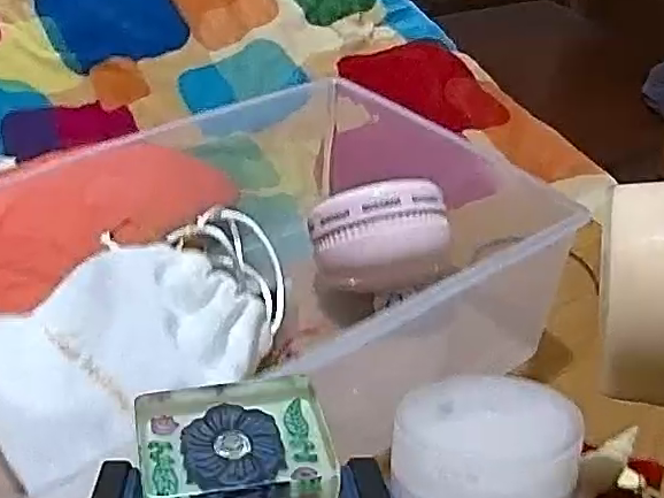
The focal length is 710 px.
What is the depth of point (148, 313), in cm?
23.2
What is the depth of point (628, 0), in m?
1.95
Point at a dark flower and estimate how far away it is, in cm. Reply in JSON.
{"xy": [233, 458], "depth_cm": 12.1}
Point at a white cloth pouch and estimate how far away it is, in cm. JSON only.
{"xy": [118, 331], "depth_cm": 22.8}
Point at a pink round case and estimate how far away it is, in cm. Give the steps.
Pixel: (377, 234)
Endpoints: (312, 254), (452, 231)
Size in the image = sqrt((452 - 312)^2 + (254 - 231)^2) = 142 px
Physical size: about 5.9 cm
Distance = focal length * physical size / size in the image = 710 * 5.9 / 142 = 29.5 cm
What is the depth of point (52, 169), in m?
0.28
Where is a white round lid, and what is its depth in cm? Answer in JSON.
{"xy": [486, 458], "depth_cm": 20.0}
